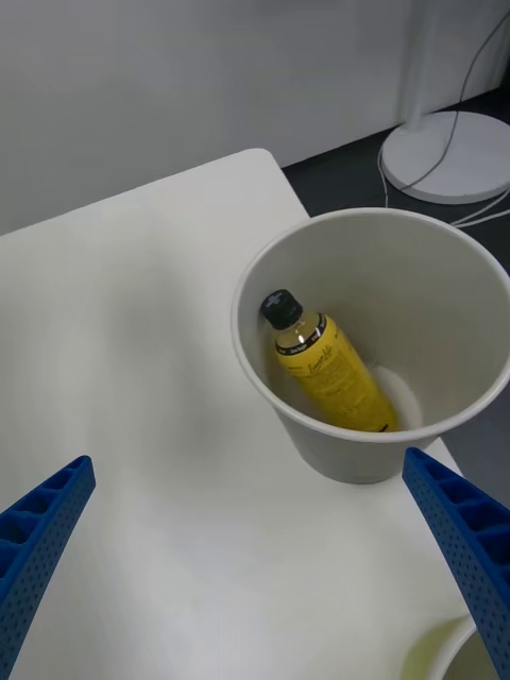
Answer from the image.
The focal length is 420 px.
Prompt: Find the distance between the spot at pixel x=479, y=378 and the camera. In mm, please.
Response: 323 millimeters

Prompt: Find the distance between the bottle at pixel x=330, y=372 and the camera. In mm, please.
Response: 382 millimeters

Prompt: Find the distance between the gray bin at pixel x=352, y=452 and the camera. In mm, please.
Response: 297 millimeters

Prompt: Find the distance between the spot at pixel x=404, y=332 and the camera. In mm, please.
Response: 462 millimeters

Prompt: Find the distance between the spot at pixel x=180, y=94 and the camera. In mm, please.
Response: 1528 millimeters

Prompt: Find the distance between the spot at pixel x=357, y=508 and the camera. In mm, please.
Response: 451 millimeters

